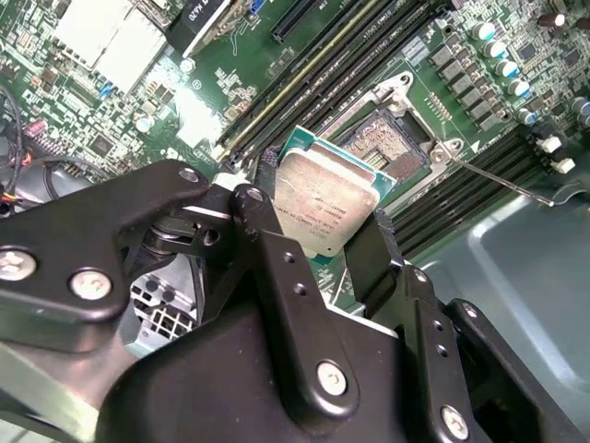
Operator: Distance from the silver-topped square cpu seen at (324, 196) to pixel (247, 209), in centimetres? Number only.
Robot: 5.0
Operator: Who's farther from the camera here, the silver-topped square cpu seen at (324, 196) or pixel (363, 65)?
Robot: pixel (363, 65)
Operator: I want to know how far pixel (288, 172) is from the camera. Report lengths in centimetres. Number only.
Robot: 14.2
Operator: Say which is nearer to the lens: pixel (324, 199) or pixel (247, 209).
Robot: pixel (247, 209)
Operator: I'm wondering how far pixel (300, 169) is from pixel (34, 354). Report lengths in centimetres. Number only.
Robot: 10.4
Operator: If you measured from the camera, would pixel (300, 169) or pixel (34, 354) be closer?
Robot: pixel (34, 354)
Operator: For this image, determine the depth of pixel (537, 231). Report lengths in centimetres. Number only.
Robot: 23.0
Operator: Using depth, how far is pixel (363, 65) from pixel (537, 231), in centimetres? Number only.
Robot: 15.2
